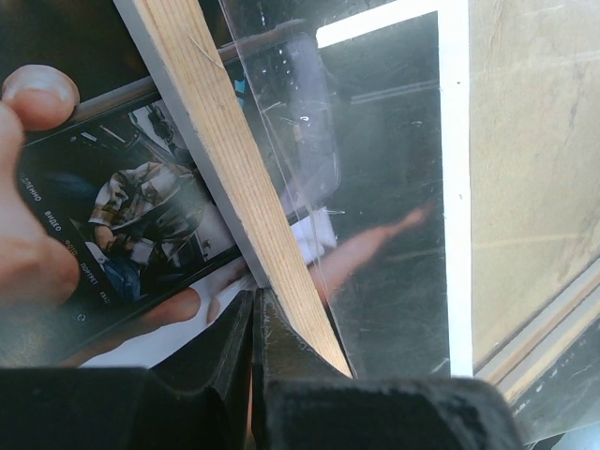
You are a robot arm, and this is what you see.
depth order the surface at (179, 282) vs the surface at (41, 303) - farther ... The surface at (179, 282)
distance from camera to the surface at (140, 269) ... 14 centimetres
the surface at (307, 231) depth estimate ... 17 centimetres
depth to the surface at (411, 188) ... 20 centimetres
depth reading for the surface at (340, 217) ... 18 centimetres
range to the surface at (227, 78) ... 12 centimetres
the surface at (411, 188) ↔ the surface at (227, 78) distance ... 11 centimetres
